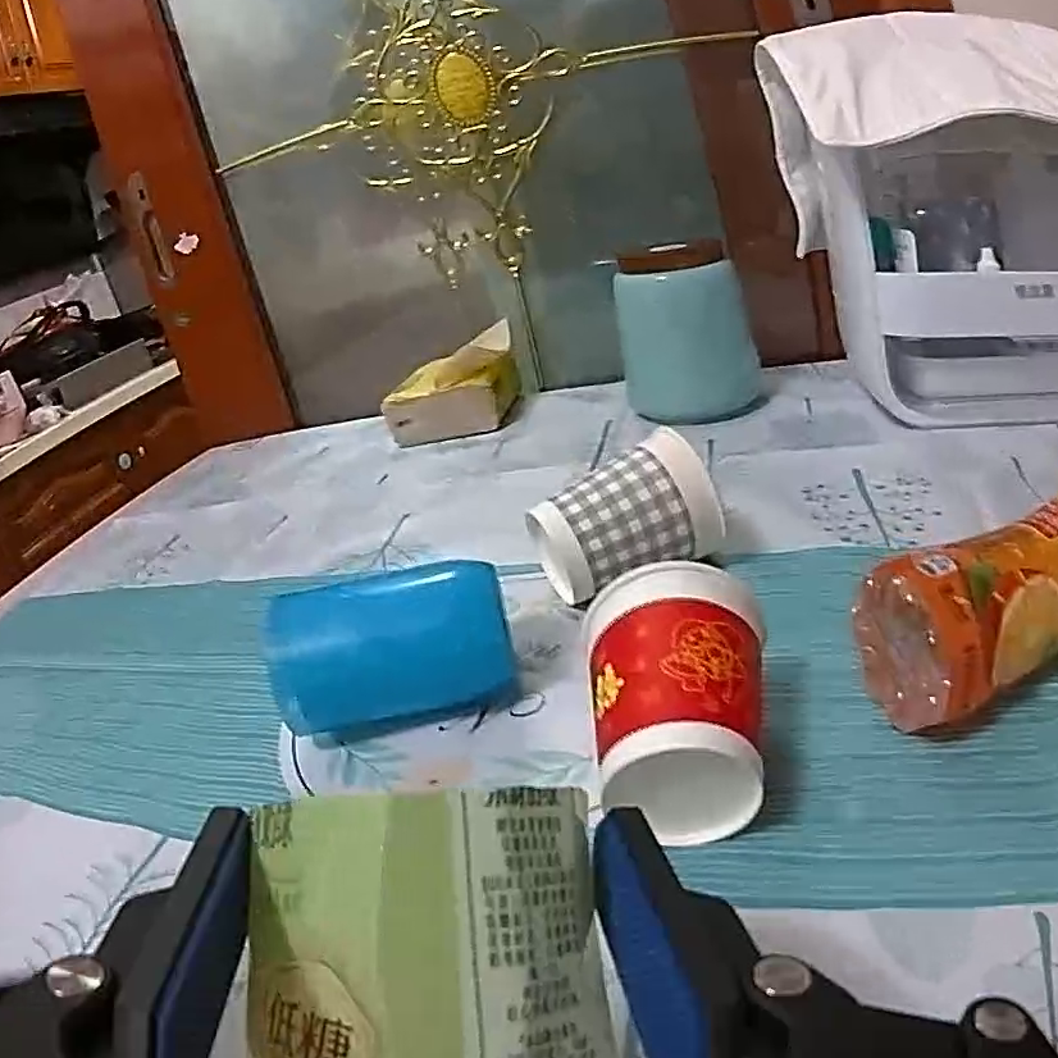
Hooking the orange bottle seen at (951, 624) and towing it leftward across the picture would take it which way, away from the centre or toward the centre?
Answer:
toward the centre
Suppose I flip the picture like a mirror. Where does the blue cup seen at (418, 642) land relative to the grey checked paper cup seen at (646, 509): left or right?
Answer:
right
Ignoring the half of the frame that the orange bottle seen at (951, 624) is in, which half remains to look at, left or right?
Answer:
left
Scanning the picture left to right like English text, which would you reach first, the red paper cup seen at (674, 653) or the blue cup seen at (418, 642)?
Answer:
the blue cup
